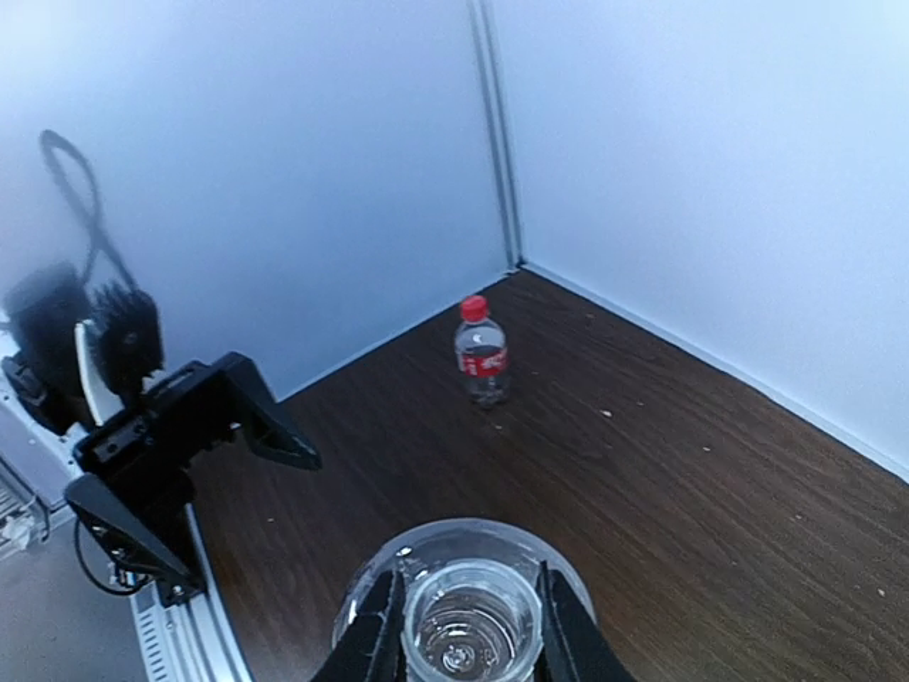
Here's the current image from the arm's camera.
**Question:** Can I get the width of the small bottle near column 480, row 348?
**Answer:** 6.3 cm

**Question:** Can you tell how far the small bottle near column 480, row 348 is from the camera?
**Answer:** 58.3 cm

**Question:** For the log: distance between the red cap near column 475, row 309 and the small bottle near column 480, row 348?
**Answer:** 5.3 cm

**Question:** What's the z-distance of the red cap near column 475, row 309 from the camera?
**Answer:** 56.0 cm

